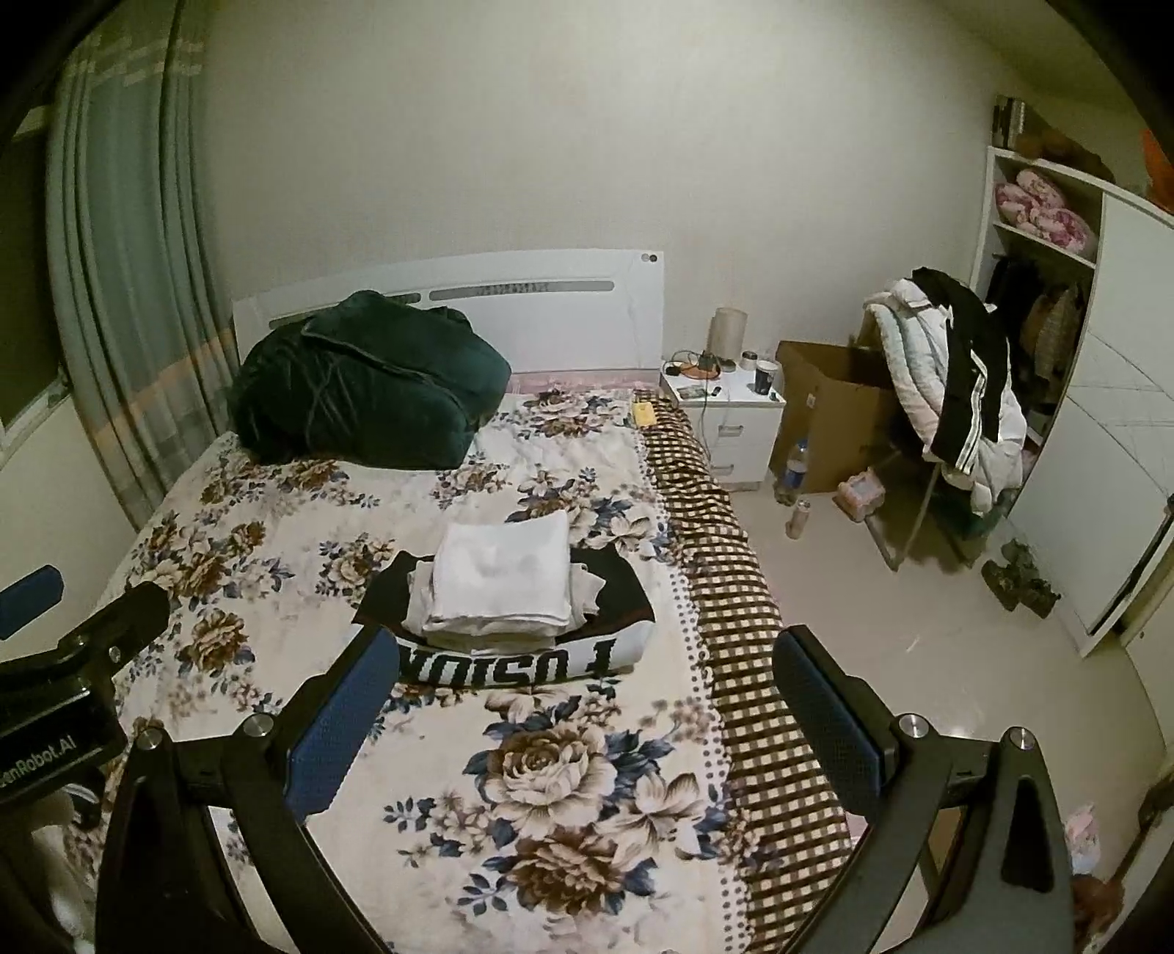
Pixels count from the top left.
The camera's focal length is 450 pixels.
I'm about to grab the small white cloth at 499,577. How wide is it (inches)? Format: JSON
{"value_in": 8.7}
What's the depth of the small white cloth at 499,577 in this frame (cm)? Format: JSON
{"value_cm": 69.8}
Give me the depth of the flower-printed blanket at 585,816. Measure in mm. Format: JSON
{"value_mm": 516}
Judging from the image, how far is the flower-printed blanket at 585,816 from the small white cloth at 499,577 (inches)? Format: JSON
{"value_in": 15.4}
